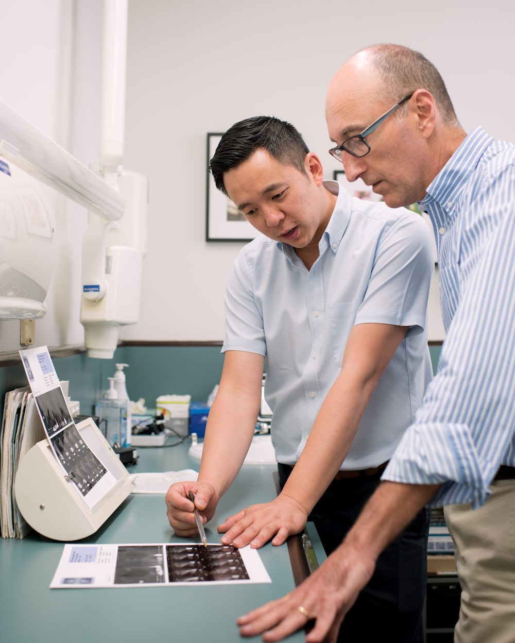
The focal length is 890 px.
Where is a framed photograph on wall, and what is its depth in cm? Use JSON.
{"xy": [222, 208], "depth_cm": 280.0}
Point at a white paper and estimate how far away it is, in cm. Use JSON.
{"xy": [156, 565], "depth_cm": 129.4}
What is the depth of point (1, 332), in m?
1.630
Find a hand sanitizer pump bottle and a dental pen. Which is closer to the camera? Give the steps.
Hand sanitizer pump bottle: at (125, 397), depth ≈ 217.7 cm
Dental pen: at (199, 520), depth ≈ 137.1 cm
Comparison: 137.1 < 217.7
Closer: dental pen
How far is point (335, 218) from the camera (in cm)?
166.4
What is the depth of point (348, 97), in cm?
137.6
